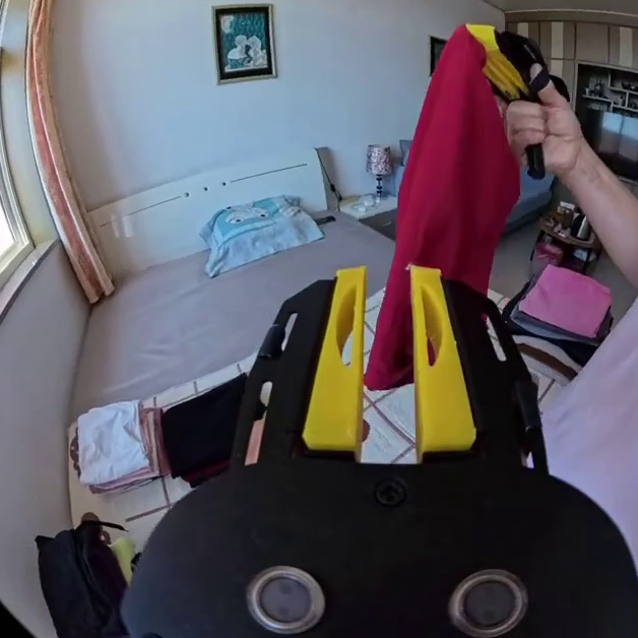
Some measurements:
How far does pixel (563, 304) lie from the point of view of this shot? -> 0.93 m.
How far is pixel (125, 270) from pixel (522, 213)? -> 4.83 m.
How far into the scene is pixel (125, 270), counting from the camera? -> 2.51 m.
If I drew a straight line from pixel (256, 340) to pixel (321, 65), how long would it be? -> 2.88 m.
Tell me how far into the scene pixel (148, 375) sits, measured from the camera. -> 1.52 m.
Is pixel (256, 340) more in the foreground than pixel (522, 213)? True or false? -> True.
